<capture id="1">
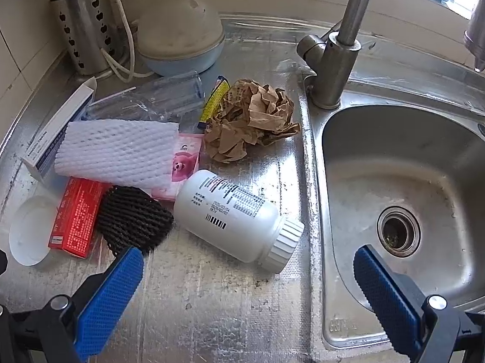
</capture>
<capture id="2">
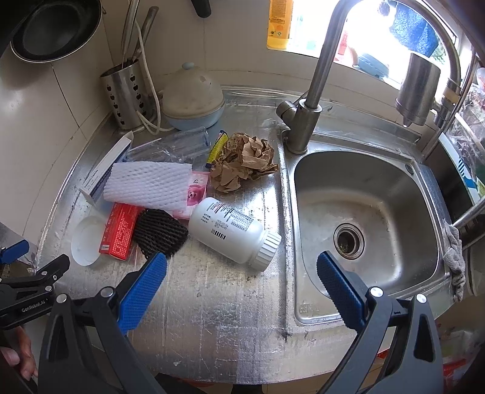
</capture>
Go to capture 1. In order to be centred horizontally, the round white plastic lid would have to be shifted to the right.
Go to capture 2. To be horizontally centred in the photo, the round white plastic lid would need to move right.
